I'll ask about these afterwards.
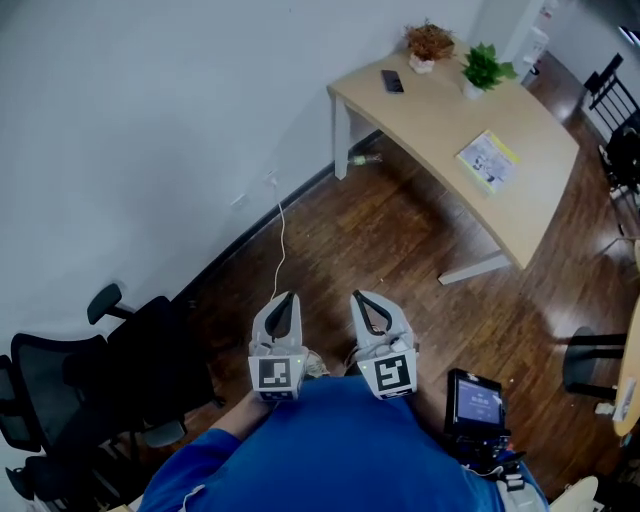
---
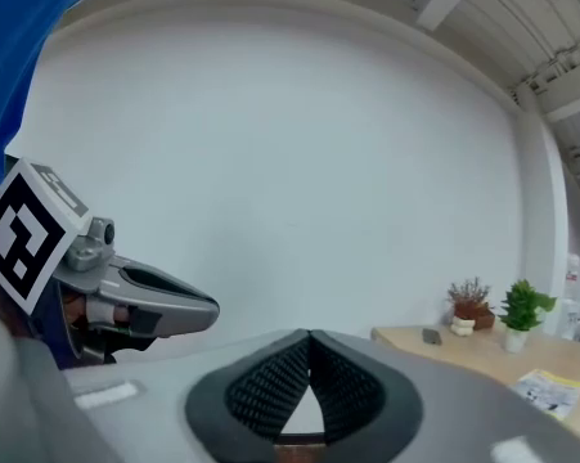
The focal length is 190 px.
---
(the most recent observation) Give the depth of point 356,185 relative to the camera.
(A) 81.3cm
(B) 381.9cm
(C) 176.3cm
(A)
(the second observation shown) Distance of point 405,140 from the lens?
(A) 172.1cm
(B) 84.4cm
(B)
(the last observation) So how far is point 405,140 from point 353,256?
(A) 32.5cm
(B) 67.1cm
(B)
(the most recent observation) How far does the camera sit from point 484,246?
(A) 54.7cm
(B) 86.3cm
(B)
